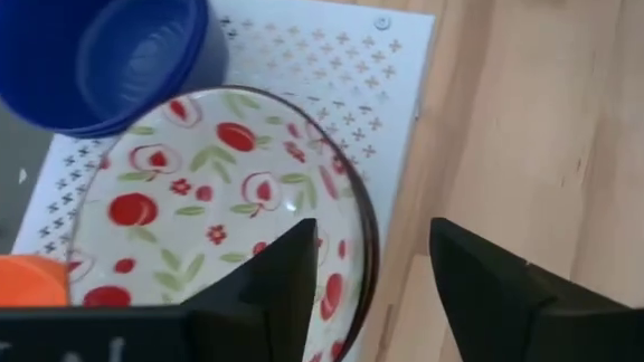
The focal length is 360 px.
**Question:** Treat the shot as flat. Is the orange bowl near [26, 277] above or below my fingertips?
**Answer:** Below

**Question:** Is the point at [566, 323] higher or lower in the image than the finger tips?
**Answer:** Lower

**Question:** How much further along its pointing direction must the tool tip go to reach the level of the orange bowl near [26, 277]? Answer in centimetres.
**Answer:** About 5.7 centimetres

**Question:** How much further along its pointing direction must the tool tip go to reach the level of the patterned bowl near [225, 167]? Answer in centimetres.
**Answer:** About 4.4 centimetres

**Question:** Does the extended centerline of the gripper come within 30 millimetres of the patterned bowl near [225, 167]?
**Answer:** Nope

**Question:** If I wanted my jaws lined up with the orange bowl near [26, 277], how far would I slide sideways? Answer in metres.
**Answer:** Left: 0.173 metres

